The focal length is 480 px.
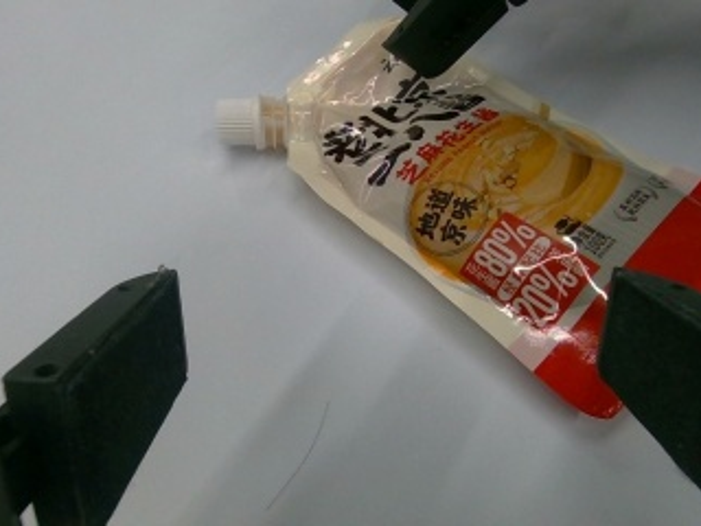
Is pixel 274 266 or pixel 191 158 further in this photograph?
pixel 191 158

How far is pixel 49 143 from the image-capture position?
0.199 meters

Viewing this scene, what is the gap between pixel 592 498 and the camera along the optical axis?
116mm

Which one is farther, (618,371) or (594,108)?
(594,108)

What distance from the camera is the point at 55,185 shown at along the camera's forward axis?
186 mm

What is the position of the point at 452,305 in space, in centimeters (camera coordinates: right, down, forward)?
(3.1, 1.3, 14.6)

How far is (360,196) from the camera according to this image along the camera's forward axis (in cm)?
16.2

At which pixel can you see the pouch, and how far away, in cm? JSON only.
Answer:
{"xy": [487, 198], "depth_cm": 14.7}

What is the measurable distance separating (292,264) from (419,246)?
0.139 ft

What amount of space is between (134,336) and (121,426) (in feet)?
0.044

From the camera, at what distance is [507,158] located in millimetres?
153

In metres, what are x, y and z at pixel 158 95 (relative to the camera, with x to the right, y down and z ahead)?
(-0.085, -0.075, 0.209)

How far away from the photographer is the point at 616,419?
0.411 ft

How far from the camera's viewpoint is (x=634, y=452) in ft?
0.396

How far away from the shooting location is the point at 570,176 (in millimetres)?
146

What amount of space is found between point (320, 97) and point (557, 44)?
0.106 metres

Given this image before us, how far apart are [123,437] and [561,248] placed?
0.118 m

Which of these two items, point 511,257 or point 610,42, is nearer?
point 511,257
